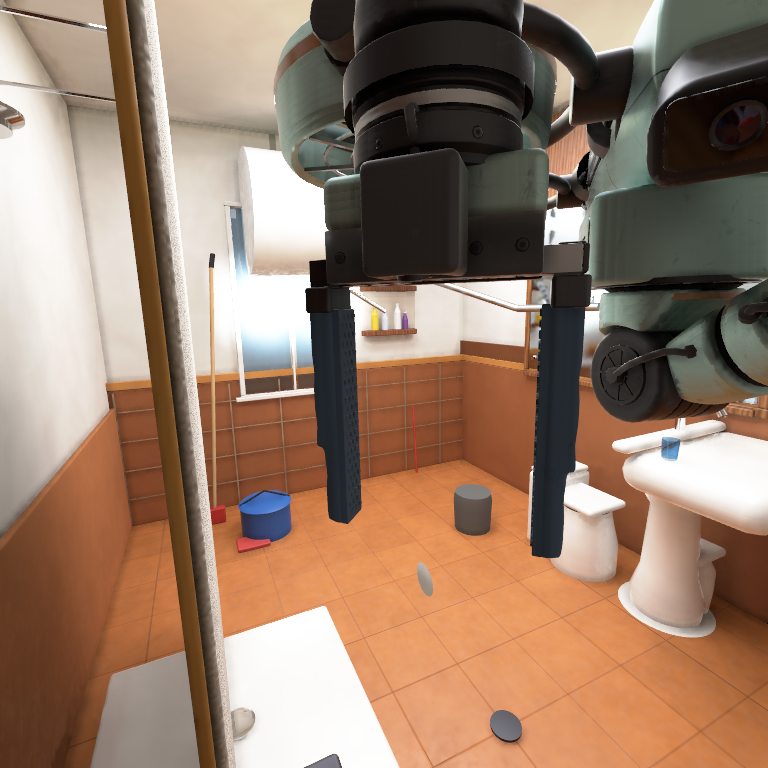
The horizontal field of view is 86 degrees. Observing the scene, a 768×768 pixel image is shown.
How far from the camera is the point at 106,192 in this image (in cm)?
288.8

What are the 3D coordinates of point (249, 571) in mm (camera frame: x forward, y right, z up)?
(2635, -856, -1193)

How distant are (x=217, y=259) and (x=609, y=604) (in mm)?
3488

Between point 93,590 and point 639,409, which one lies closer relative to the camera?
point 639,409

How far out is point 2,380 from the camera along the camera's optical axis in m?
1.436

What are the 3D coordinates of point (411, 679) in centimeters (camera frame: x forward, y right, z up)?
(184.1, 12.2, -131.4)

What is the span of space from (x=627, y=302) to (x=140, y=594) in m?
2.960

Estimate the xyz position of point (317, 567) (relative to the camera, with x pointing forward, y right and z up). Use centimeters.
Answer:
(265.9, -42.7, -117.8)

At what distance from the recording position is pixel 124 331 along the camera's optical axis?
120.42 inches

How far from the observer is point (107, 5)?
13.16 inches

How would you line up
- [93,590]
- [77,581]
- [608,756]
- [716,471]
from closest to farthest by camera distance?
[608,756], [716,471], [77,581], [93,590]

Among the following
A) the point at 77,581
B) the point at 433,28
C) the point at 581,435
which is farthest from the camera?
the point at 581,435

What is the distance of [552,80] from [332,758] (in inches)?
23.39

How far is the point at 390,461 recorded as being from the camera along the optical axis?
4110 mm

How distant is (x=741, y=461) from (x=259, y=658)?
88.94 inches

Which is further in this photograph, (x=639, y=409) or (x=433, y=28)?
(x=639, y=409)

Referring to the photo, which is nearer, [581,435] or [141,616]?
[141,616]

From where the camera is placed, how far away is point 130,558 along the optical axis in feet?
9.211

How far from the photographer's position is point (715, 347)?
32.2 centimetres

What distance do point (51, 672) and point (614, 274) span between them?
2.128 metres

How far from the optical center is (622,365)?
0.381 metres

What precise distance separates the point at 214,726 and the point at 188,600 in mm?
175

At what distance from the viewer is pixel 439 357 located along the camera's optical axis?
13.603 feet
